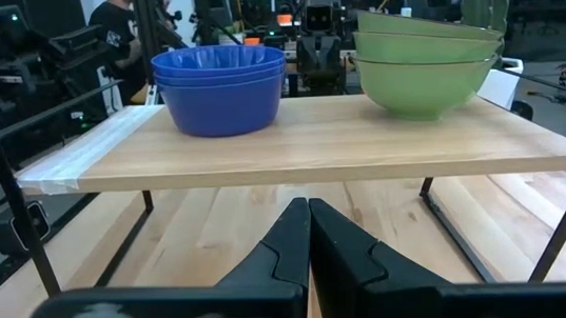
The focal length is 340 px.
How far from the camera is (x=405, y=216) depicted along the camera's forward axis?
41.5cm

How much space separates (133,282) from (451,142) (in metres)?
0.32

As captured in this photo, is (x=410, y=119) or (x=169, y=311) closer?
(x=169, y=311)

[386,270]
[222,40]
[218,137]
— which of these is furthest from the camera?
[222,40]

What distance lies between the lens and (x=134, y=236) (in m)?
0.41

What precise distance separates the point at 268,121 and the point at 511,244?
11.37 inches

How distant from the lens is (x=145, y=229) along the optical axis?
1.389ft

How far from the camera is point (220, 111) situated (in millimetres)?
273

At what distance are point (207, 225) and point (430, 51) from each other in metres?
0.31

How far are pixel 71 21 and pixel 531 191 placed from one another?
295.2cm

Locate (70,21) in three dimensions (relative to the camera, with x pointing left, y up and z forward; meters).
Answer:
(1.546, 0.999, 2.464)

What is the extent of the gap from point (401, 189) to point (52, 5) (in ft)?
9.02

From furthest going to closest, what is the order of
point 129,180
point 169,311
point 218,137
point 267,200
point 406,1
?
point 406,1 → point 267,200 → point 218,137 → point 129,180 → point 169,311

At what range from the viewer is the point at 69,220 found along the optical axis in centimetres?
45.1

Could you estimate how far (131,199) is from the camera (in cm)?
48.6

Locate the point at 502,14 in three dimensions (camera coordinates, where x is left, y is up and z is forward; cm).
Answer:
(-34.1, 22.6, 52.8)

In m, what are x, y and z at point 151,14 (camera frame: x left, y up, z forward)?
(0.255, 0.280, 0.659)

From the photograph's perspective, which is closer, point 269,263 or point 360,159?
point 269,263

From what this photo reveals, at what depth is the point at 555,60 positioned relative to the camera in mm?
3613

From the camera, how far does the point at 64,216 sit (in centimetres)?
45.3

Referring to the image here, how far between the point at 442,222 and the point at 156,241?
33.5 centimetres

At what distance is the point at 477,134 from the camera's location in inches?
10.38

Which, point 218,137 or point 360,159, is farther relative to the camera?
point 218,137
